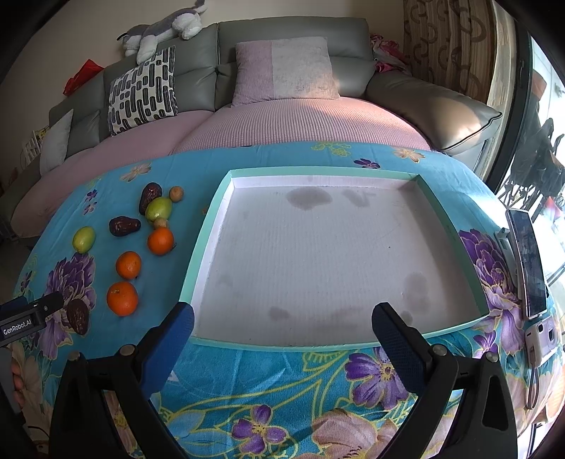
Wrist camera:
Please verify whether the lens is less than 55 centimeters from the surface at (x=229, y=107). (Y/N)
N.
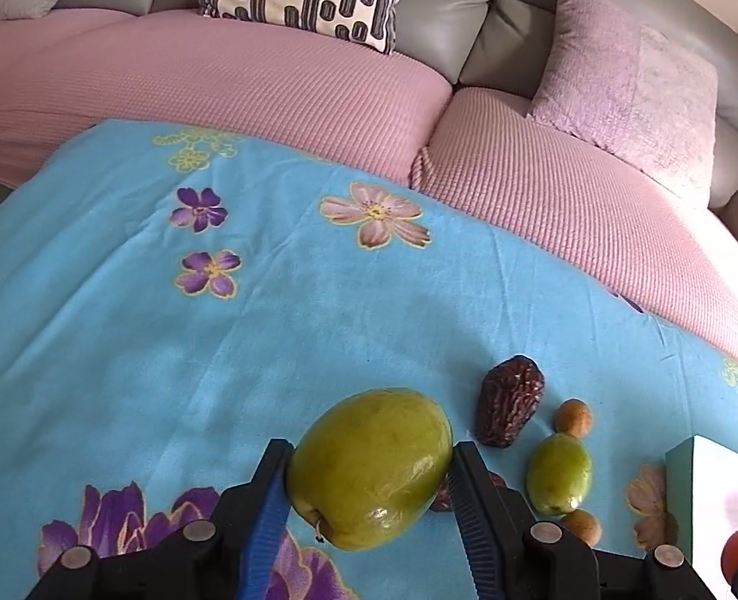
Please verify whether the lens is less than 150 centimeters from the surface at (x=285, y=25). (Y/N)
Y.
